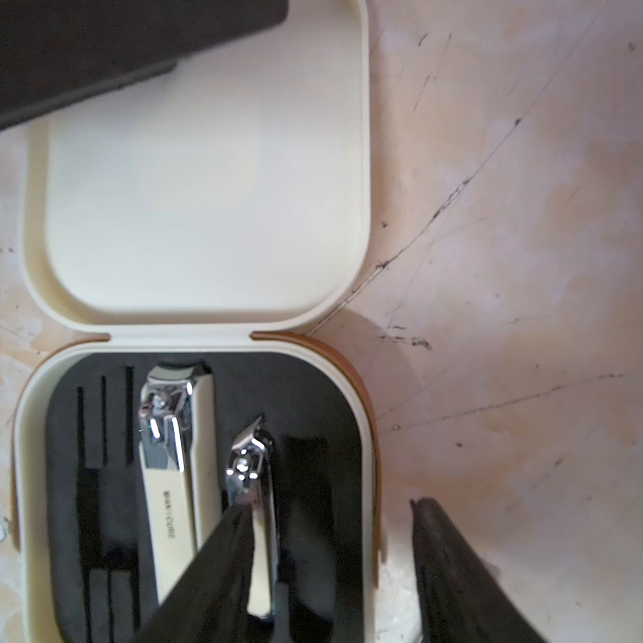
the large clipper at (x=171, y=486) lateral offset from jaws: left 1.7 inches
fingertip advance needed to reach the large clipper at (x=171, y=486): 0.4 inches
